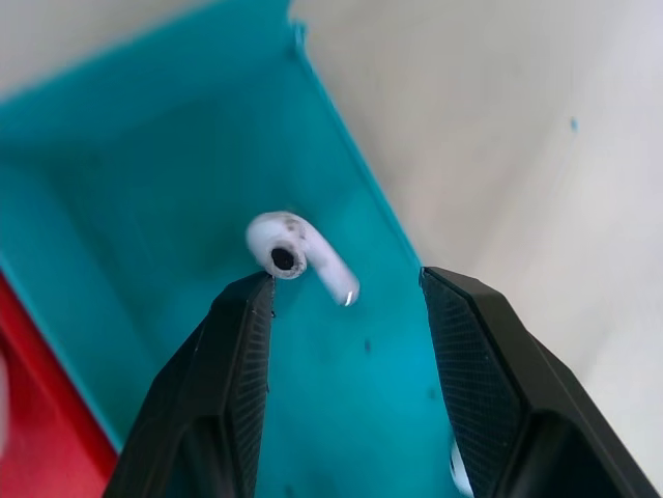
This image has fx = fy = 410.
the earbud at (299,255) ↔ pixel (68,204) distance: 65 mm
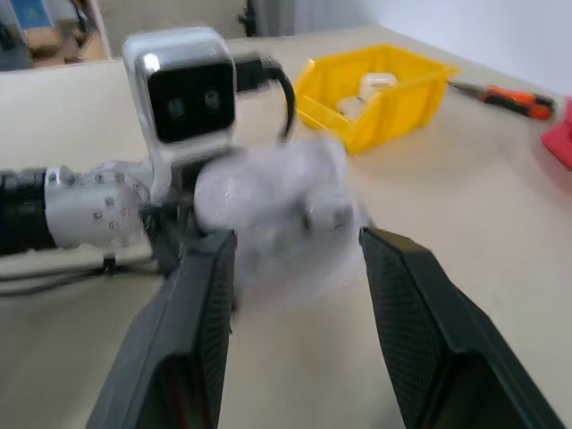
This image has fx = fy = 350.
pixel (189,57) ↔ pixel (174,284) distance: 125 mm
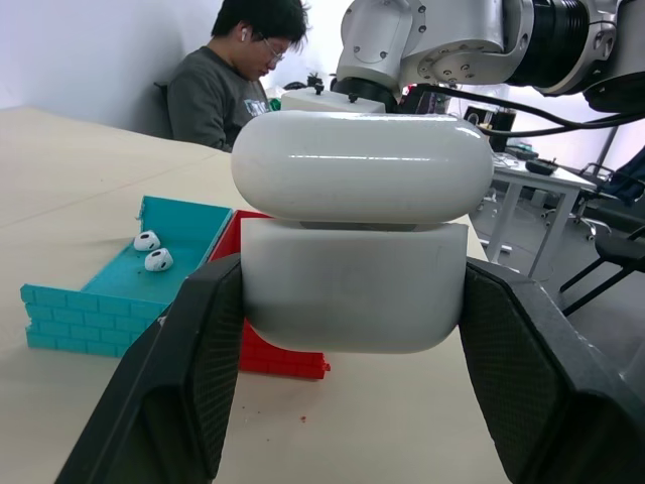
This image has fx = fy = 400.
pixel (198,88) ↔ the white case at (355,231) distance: 930 mm
